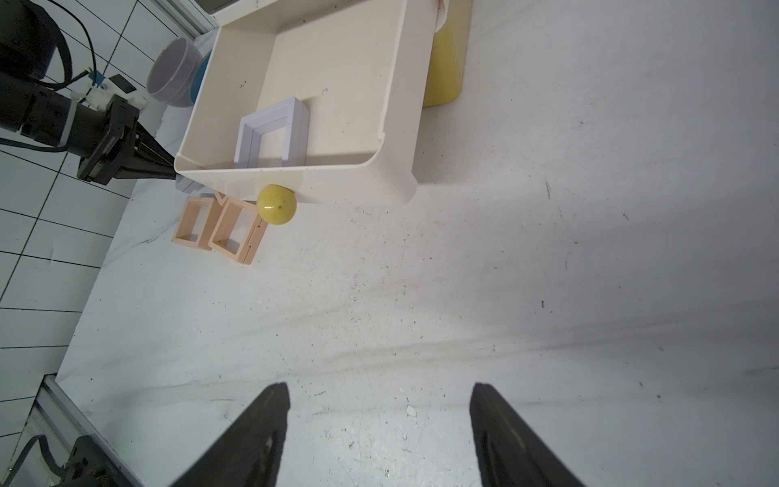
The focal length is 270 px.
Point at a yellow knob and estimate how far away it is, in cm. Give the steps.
Location: (277, 203)
Edge pixels: (256, 201), (295, 208)
Apparent span = √((295 − 256)² + (208 − 201)²) = 40 px
Physical span ≈ 2.8 cm
Depth = focal length × physical span / apparent span = 270 × 2.8 / 40 = 18.9 cm
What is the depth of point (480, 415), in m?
0.091
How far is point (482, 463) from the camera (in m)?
0.088
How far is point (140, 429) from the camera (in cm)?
34.6
